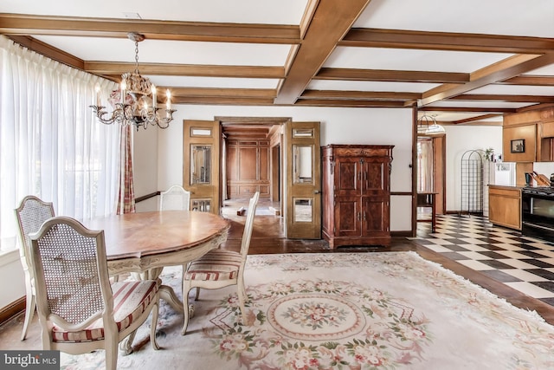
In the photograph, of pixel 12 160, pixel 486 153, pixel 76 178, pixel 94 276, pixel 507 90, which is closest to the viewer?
pixel 94 276

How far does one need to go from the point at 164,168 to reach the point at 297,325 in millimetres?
3582

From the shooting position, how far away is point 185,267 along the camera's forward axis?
276cm

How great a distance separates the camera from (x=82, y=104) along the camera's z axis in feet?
9.98

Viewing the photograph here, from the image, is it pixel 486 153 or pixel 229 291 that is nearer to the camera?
pixel 229 291

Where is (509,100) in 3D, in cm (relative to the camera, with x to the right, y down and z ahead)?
(391, -141, 454)

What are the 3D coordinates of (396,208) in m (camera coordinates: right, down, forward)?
(2.20, 0.43, 4.95)

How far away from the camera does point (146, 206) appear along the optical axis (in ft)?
14.5

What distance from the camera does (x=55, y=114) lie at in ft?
8.75

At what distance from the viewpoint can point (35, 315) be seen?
90.0 inches

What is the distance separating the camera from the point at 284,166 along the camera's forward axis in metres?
4.90

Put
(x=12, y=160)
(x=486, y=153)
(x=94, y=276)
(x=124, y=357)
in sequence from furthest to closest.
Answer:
(x=486, y=153)
(x=12, y=160)
(x=124, y=357)
(x=94, y=276)

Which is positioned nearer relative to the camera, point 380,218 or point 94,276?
point 94,276

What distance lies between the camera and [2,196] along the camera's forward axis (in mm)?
2203

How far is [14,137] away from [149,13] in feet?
5.03

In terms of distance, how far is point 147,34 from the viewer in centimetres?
229

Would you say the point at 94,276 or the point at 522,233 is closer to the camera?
the point at 94,276

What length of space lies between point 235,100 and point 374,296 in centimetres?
353

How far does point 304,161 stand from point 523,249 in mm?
3635

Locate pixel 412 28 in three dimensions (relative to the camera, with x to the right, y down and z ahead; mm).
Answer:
(1170, -1353, 2326)

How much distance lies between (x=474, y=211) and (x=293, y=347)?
7394mm

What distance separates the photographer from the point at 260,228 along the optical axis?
566 centimetres

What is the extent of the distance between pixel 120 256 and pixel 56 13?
2077 millimetres
